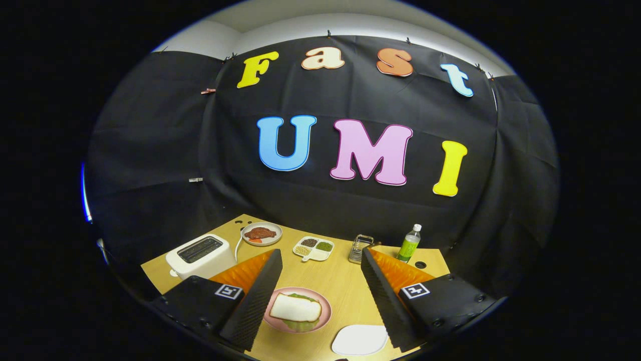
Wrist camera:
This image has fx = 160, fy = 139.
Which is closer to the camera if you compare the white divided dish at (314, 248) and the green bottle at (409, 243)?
the green bottle
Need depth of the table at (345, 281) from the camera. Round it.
19 inches
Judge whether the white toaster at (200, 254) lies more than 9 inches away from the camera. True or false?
true
